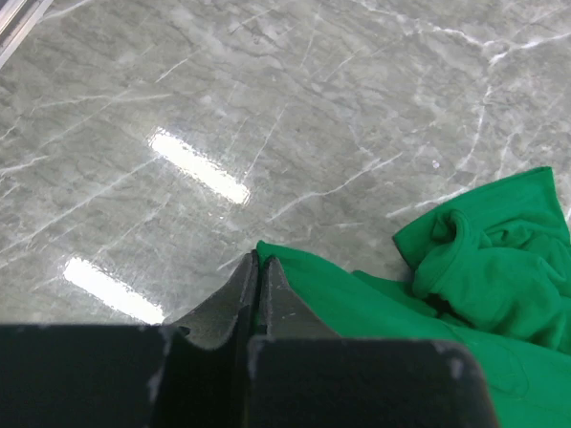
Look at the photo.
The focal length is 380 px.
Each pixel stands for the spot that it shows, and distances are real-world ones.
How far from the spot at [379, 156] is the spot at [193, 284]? About 0.188 m.
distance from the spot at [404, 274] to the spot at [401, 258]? About 0.015 m.
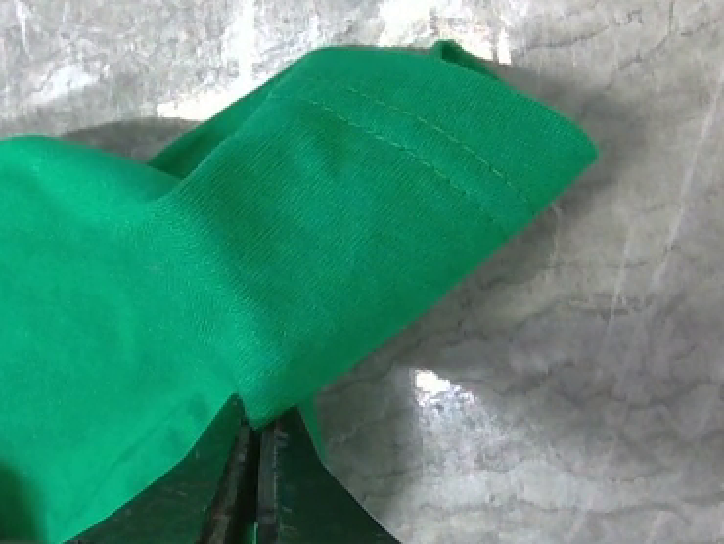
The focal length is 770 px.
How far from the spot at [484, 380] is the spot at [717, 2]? About 0.077 m.
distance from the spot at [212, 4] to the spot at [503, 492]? About 0.119 m.
